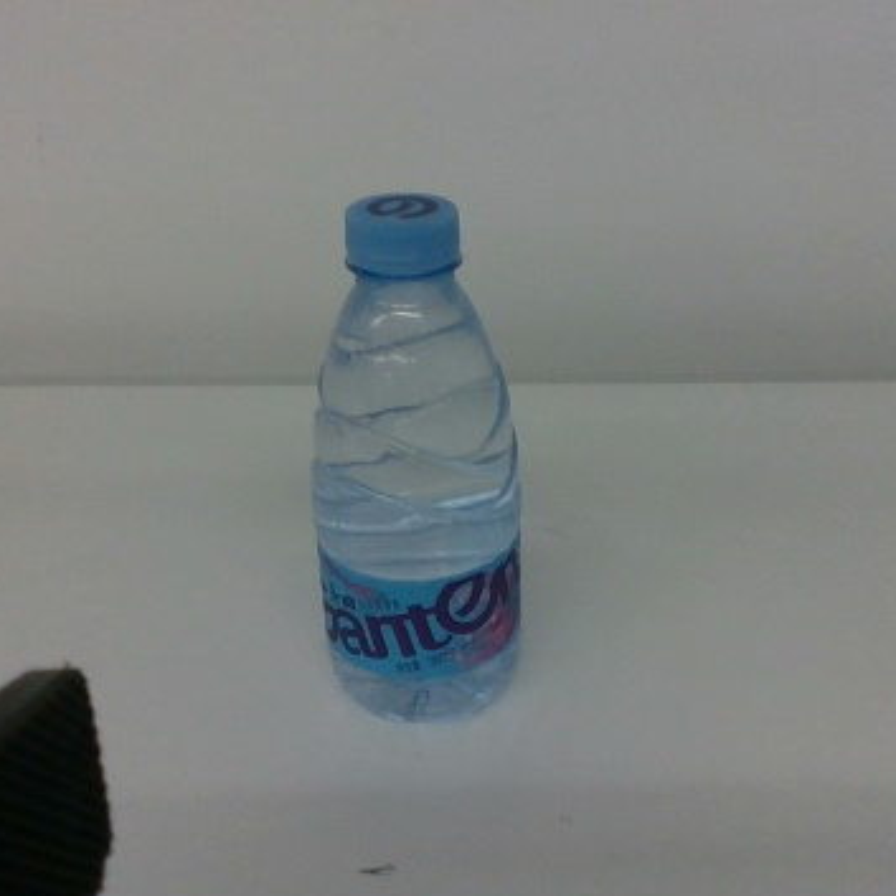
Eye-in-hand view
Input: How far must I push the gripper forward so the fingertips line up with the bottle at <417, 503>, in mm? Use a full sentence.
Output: Along the tool axis, the bottle at <417, 503> sits beyond the tool tip by 194 mm.
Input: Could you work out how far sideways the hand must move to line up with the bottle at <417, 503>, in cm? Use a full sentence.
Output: The horizontal offset in the image from the tool tip to the bottle at <417, 503> is 2.1 cm to the left.
